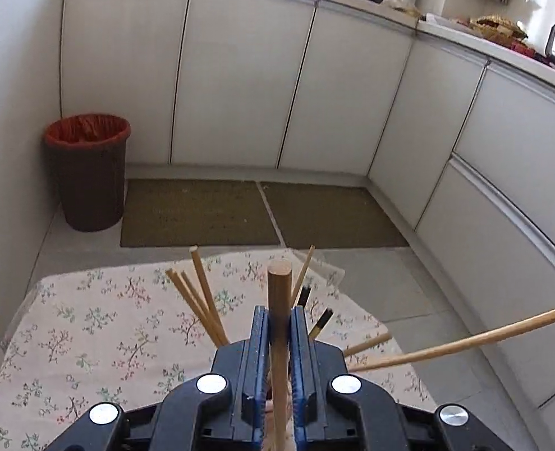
- For the spot at x=171, y=351 and the spot at x=422, y=288, which is farther from the camera?
A. the spot at x=171, y=351
B. the spot at x=422, y=288
- B.
- For the spot at x=428, y=333 and the spot at x=362, y=114, which is farther from the camera?
A. the spot at x=428, y=333
B. the spot at x=362, y=114
- B.
- For the spot at x=468, y=312 and the spot at x=120, y=285, which is farther from the camera?
A. the spot at x=468, y=312
B. the spot at x=120, y=285
- A.
- Straight-line distance, the spot at x=468, y=312 to the spot at x=422, y=288?
A. 8.6 centimetres
B. 18.5 centimetres
C. 4.0 centimetres
D. 1.8 centimetres
- B.
- Find the real distance, not the image one, between the spot at x=120, y=285 and the spot at x=419, y=299.
A. 88.0 centimetres
B. 369.4 centimetres
C. 180.3 centimetres
- A.
- What depth does the camera see the spot at x=419, y=299 at?
A. 101.8 centimetres
B. 47.9 centimetres
C. 10.6 centimetres
D. 22.5 centimetres
- A.
- Measure how far the spot at x=428, y=333 and the spot at x=362, y=114 are from each other.
A. 141.9 centimetres
B. 27.9 centimetres
C. 82.5 centimetres
D. 48.0 centimetres
- C.
